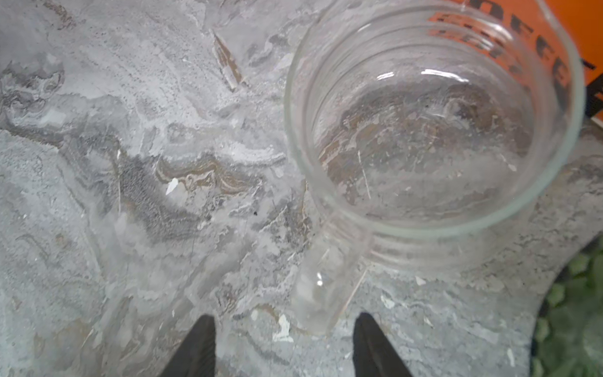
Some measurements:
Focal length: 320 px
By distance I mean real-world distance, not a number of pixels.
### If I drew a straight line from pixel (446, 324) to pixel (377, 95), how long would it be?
118 millimetres.

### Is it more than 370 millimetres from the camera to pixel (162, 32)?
No.

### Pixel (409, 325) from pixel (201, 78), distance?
202 millimetres.

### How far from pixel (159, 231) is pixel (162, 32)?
154 millimetres.

